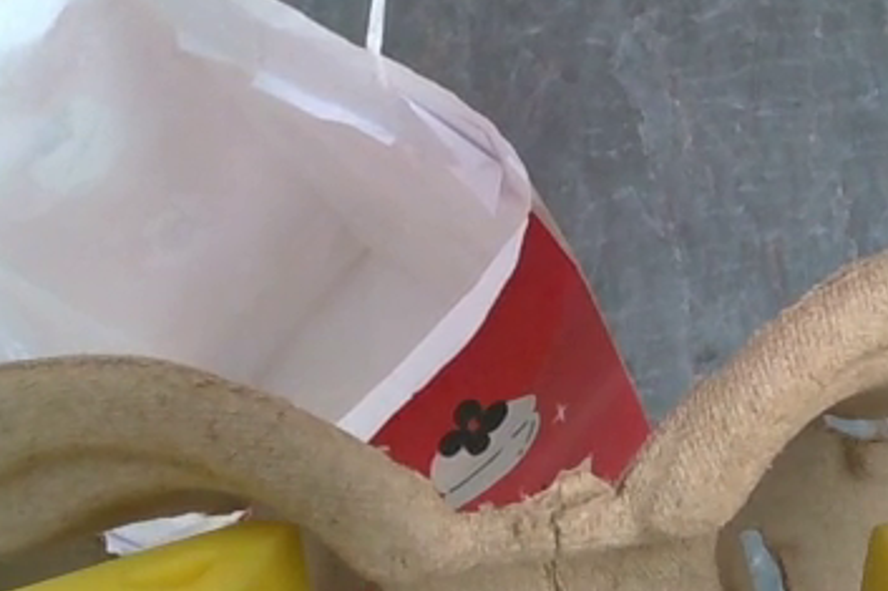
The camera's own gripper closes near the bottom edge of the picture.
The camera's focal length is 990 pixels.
(1) What distance along the pointing axis separates the jaws from the bag at pixel x=154, y=167?
A) 0.203 m
B) 0.294 m
Solution: B
(2) Operator question: is the bag at pixel x=154, y=167 on the right of the gripper?
A) Yes
B) No
Solution: B
